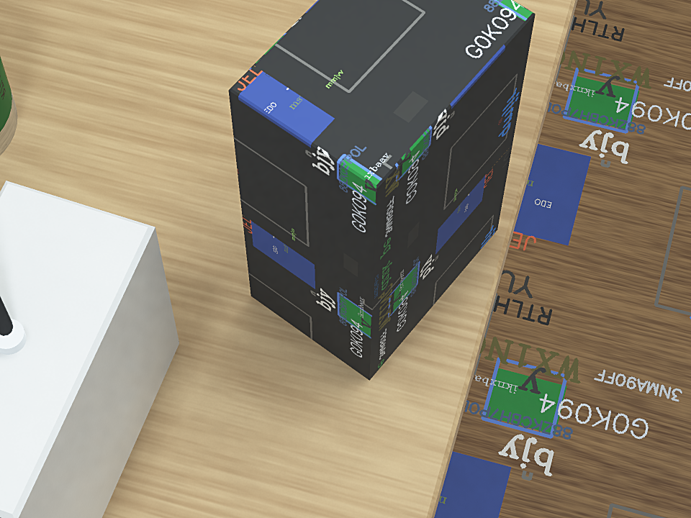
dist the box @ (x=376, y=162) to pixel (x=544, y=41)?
around 25.6 cm
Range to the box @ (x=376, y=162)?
around 55.8 cm
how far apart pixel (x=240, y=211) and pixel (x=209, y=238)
around 2.0 cm
